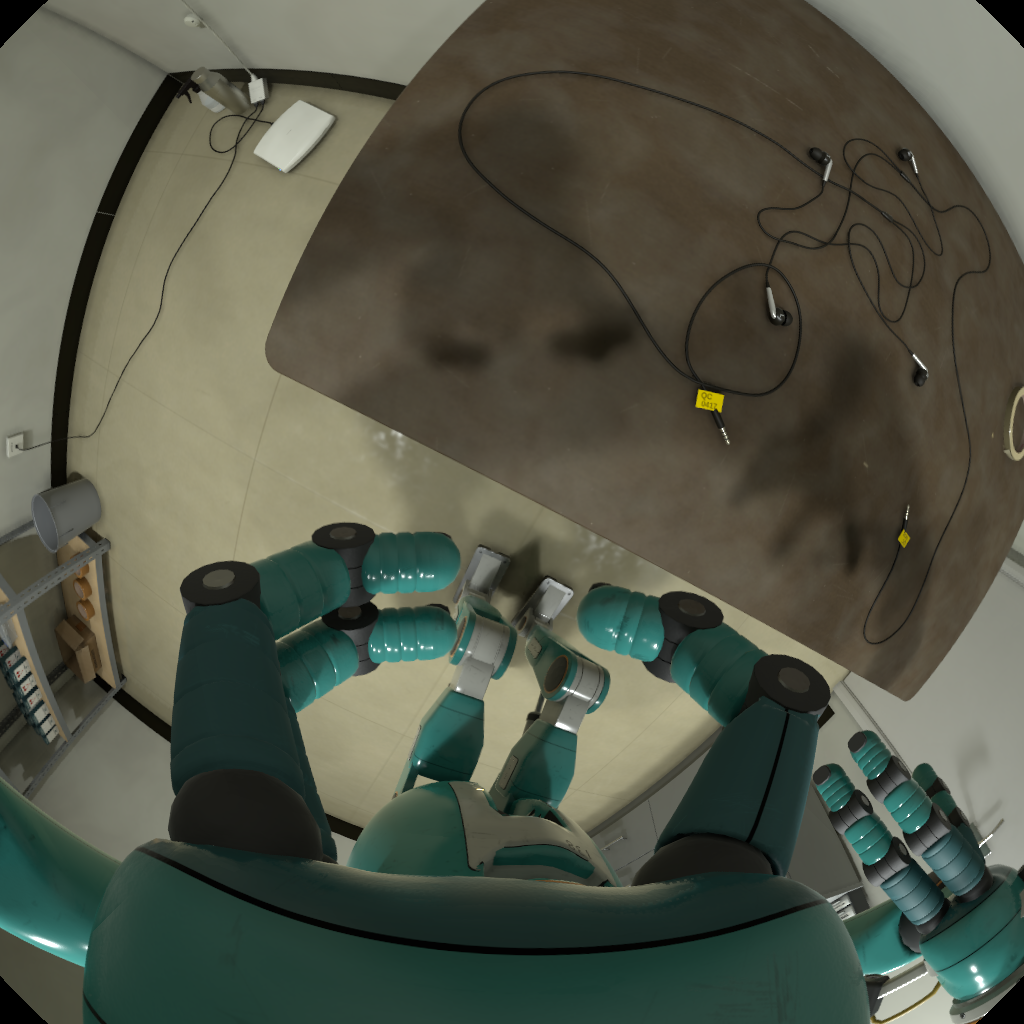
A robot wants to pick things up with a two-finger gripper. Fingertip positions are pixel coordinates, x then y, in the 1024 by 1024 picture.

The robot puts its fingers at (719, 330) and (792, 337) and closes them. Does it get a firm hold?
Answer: No

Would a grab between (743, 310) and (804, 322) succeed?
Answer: Yes

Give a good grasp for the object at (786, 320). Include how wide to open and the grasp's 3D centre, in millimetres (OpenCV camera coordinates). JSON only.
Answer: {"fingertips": [[748, 304], [799, 322]], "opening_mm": 47, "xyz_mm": [185, -140, 229]}

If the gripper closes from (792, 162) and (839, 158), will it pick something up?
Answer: Yes

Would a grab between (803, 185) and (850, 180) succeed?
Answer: No

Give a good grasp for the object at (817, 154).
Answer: [[796, 166], [839, 162]]

